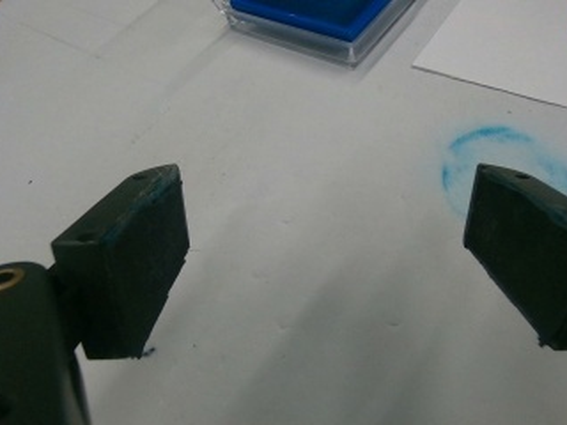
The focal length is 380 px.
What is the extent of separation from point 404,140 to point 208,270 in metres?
0.09

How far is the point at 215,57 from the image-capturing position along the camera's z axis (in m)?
0.22

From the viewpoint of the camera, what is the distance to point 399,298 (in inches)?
4.88

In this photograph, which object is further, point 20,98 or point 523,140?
point 20,98

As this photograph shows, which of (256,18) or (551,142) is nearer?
(551,142)

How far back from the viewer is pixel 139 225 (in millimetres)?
82

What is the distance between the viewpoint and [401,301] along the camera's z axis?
12.3 cm

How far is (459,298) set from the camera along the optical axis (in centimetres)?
11.9

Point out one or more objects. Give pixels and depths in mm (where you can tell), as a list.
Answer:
- desk (303, 248): 142 mm
- smudged blue ring (500, 160)
- white paper sheet (541, 66): 159 mm

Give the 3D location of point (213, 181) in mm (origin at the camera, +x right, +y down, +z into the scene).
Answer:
(-30, -13, 169)

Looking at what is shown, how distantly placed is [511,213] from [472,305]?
46 millimetres

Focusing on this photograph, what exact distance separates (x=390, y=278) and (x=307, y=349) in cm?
3.6

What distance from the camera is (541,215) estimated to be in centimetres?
7.4

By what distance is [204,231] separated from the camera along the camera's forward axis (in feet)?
0.51

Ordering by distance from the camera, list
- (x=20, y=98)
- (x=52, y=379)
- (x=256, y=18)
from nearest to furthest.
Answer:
(x=52, y=379), (x=256, y=18), (x=20, y=98)

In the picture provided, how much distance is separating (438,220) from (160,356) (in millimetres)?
108

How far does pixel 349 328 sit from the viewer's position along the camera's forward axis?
123 millimetres

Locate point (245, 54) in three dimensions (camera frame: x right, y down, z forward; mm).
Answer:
(-20, -87, 211)
